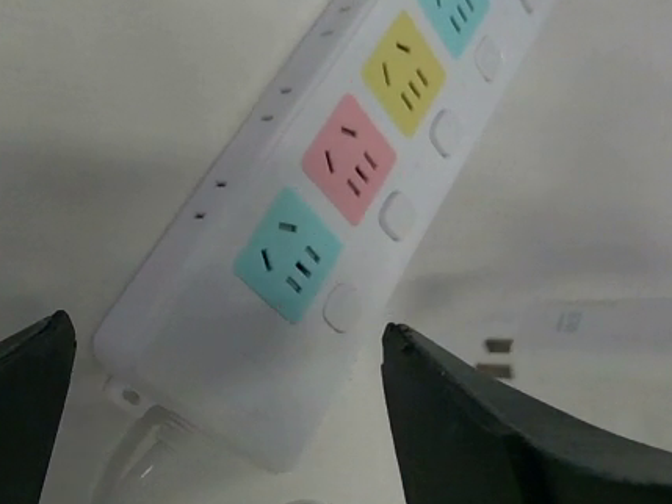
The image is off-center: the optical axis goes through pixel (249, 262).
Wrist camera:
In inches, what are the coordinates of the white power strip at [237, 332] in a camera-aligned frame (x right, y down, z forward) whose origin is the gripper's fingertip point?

0.1, 0.2, 1.7

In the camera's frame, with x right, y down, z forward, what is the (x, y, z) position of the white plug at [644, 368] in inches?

4.2, 1.1, 6.4

